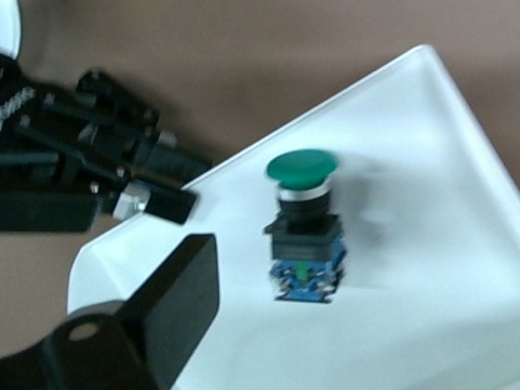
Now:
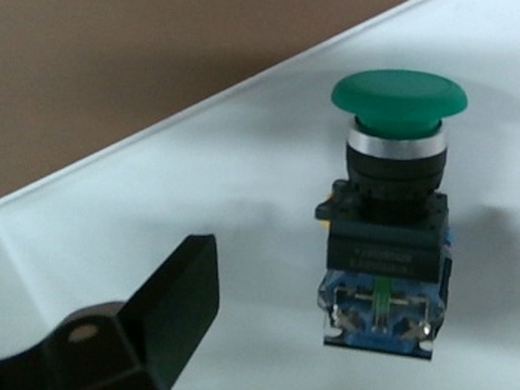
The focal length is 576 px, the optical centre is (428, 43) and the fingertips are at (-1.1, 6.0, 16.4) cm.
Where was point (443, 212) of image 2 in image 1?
[333, 223]
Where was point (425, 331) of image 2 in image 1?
[326, 288]
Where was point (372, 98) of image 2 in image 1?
[286, 170]
